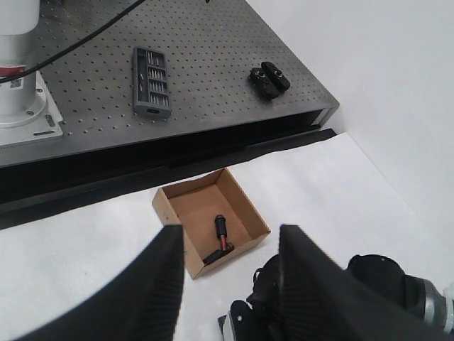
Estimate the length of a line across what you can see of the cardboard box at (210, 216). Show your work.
Actual size ≈ 15.1 cm
Edge pixels: (191, 180), (232, 258)
Size in the image = √((232 − 191)² + (258 − 180)²) = 88 px
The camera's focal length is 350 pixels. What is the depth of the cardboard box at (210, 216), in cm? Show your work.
Depth = focal length × actual size / size in the image = 350 × 15.1 / 88 = 60.1 cm
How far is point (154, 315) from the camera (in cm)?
7.9
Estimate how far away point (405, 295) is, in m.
0.328
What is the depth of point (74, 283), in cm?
47.2
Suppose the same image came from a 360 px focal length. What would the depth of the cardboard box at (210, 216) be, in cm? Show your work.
Depth = focal length × actual size / size in the image = 360 × 15.1 / 88 = 61.8 cm
